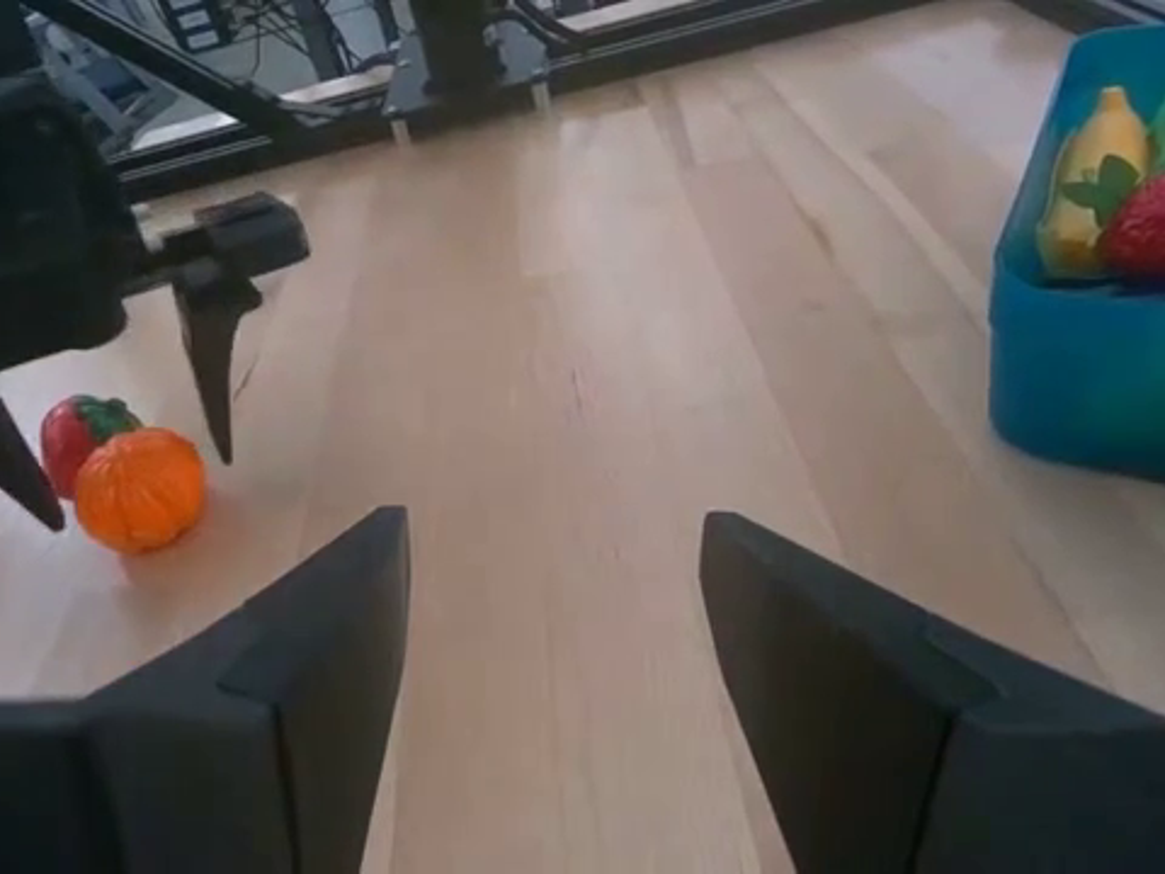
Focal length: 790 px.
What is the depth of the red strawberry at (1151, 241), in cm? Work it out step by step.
Actual size ~ 3.2 cm
Endpoints: (1147, 279), (1160, 175)
Size in pixels = sqrt((1160 - 1147)**2 + (279 - 175)**2) = 105 px
Depth = focal length * actual size / size in pixels = 790 * 3.2 / 105 = 24.1 cm
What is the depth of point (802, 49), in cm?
54.4
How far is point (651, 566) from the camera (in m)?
0.26
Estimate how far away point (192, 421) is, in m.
0.39
